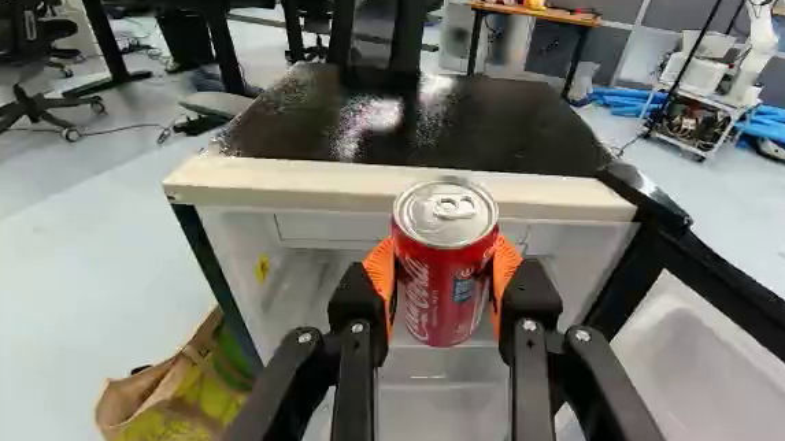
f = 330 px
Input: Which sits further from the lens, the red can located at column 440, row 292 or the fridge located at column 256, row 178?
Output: fridge
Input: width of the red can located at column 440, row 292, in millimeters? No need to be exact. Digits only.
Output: 46
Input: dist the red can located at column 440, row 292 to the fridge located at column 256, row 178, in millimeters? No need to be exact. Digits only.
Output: 213
